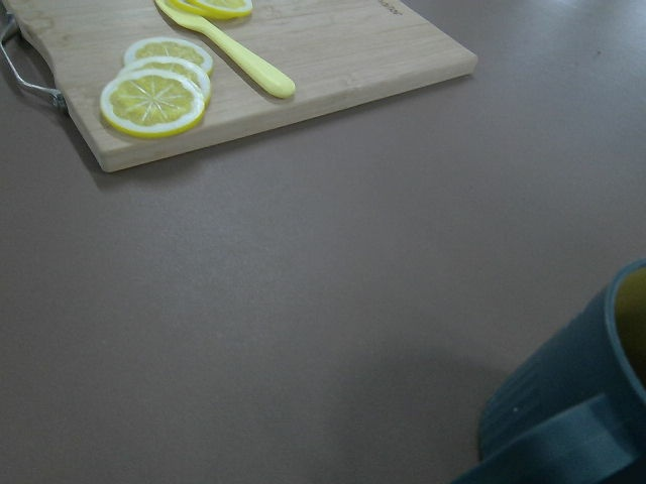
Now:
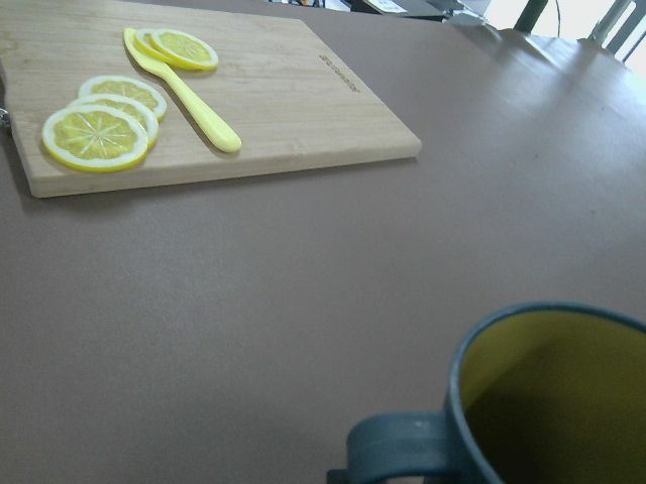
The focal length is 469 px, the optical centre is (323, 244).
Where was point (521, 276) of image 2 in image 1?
[608, 183]
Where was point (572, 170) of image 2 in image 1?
[642, 63]
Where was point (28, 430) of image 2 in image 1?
[155, 393]
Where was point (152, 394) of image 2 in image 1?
[263, 347]
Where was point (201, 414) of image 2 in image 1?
[313, 360]
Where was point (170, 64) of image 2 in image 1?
[205, 16]
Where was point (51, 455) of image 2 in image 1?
[182, 414]
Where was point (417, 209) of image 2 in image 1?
[485, 128]
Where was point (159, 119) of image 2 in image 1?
[209, 74]
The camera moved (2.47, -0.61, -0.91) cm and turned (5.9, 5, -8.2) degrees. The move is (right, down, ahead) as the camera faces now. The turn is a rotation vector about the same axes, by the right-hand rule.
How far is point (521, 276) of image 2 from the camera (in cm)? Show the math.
In image 1: (608, 183)
Lens distortion: small
With the camera's turn undone = (608, 183) rotated by (-5.9, -5, 8.2) degrees = (556, 269)
Parallax in x = 556 − 521 = 35 px
Pixels from centre = 556 − 323 = 233 px
Depth = (focal length × move right − pixels from centre × move ahead) / parallax = (469 × 2.47 − 233 × (-0.91)) / 35 = (1158.43 − (-212.03)) / 35 = 1370.46 / 35 = 39.2 cm
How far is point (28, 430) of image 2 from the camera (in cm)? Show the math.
In image 1: (155, 393)
Lens distortion: small
With the camera's turn undone = (155, 393) rotated by (-5.9, -5, 8.2) degrees = (75, 424)
Parallax in x = 75 − 28 = 47 px
Pixels from centre = 75 − 323 = -248 px
Depth = (focal length × move right − pixels from centre × move ahead) / parallax = (469 × 2.47 − (-248) × (-0.91)) / 47 = (1158.43 − 225.68) / 47 = 932.75 / 47 = 19.8 cm
